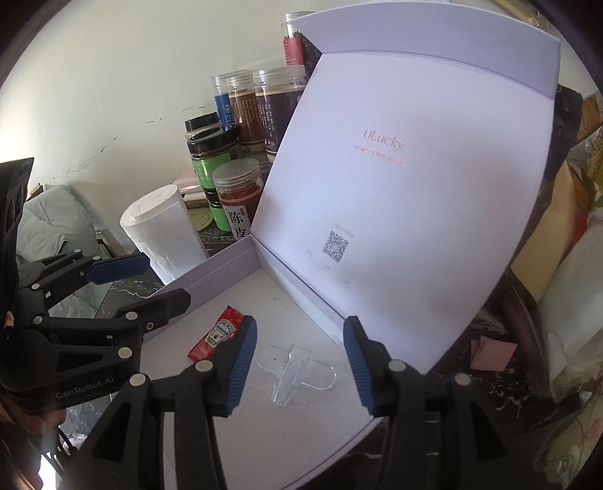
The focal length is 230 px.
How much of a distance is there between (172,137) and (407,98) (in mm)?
444

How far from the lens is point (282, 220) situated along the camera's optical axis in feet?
0.716

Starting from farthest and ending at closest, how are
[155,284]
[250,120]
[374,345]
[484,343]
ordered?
1. [155,284]
2. [250,120]
3. [484,343]
4. [374,345]

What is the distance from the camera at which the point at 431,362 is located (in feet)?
0.408

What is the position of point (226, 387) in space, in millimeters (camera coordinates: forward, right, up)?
(69, -25, -44)

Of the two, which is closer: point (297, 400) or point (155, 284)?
point (297, 400)

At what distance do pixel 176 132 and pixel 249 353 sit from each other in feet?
1.514

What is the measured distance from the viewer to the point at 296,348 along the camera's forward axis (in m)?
0.217

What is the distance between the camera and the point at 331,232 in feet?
0.587

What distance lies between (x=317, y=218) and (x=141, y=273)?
15.5 centimetres

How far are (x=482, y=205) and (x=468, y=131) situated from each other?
49 mm

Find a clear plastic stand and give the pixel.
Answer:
(296, 368)

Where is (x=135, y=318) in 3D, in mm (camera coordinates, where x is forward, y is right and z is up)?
(95, -85, -30)

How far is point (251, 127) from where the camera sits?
10.67 inches

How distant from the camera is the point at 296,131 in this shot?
0.659ft

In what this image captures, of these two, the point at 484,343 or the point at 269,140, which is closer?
the point at 484,343

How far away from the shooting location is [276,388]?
0.628 feet

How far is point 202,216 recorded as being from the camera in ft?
1.296
